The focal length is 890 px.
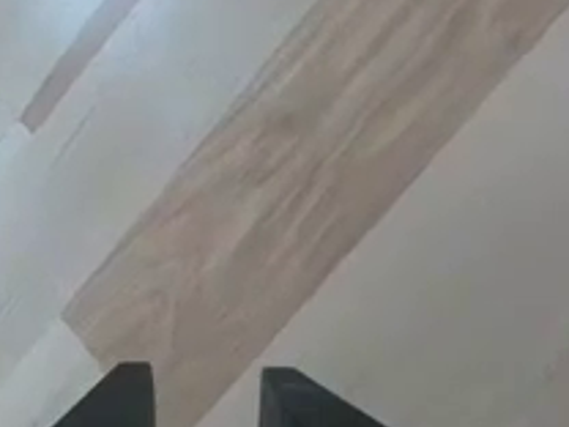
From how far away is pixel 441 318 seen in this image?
0.177 m

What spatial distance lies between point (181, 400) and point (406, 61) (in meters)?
0.087

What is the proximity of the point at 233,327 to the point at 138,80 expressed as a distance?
7.0 cm

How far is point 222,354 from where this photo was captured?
0.634 ft

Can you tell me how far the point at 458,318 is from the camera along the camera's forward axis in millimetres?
176

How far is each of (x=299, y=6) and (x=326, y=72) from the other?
0.062 ft

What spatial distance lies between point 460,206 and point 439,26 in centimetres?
4.0

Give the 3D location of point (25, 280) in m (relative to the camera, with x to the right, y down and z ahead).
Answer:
(-0.067, 0.017, 0.221)

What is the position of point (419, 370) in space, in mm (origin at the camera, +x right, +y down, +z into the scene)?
(25, 30, 176)

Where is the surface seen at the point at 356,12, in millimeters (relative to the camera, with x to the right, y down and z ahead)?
(15, -44, 204)

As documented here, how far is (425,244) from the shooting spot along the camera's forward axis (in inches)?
7.19

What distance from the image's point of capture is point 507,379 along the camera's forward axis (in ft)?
0.557

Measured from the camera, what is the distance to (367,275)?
7.31 inches

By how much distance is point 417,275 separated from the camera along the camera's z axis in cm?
18.2

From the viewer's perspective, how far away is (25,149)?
0.765ft

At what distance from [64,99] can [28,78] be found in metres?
0.016

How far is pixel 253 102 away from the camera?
0.682 ft
